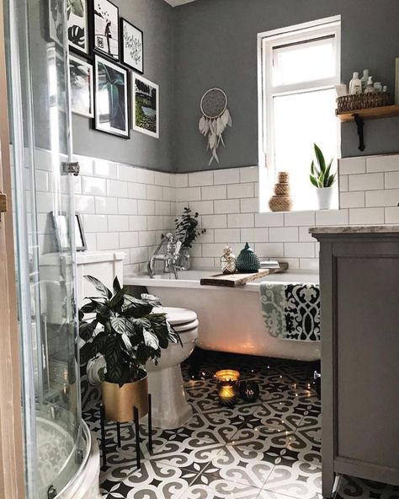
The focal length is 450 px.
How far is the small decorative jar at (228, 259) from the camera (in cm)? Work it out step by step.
Endpoints: (228, 245), (228, 274)
Physical span ≈ 20.0 cm
Span in the image = 274 - 245 = 29 px
Distance = focal length × physical span / span in the image = 450 × 20.0 / 29 = 310.3 cm
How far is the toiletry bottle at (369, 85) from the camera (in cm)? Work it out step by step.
Endpoints: (369, 76), (370, 93)
Physical span ≈ 11.8 cm
Span in the image = √((370 - 369)² + (93 - 76)²) = 17 px
Distance = focal length × physical span / span in the image = 450 × 11.8 / 17 = 312.4 cm
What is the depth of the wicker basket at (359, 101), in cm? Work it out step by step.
Endpoints: (336, 105), (389, 96)
Physical span ≈ 37.1 cm
Span in the image = √((389 - 336)² + (105 - 96)²) = 54 px
Distance = focal length × physical span / span in the image = 450 × 37.1 / 54 = 309.2 cm
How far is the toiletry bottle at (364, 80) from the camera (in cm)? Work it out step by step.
Endpoints: (367, 69), (362, 92)
Physical span ≈ 16.6 cm
Span in the image = √((367 - 362)² + (92 - 69)²) = 24 px
Distance = focal length × physical span / span in the image = 450 × 16.6 / 24 = 311.3 cm
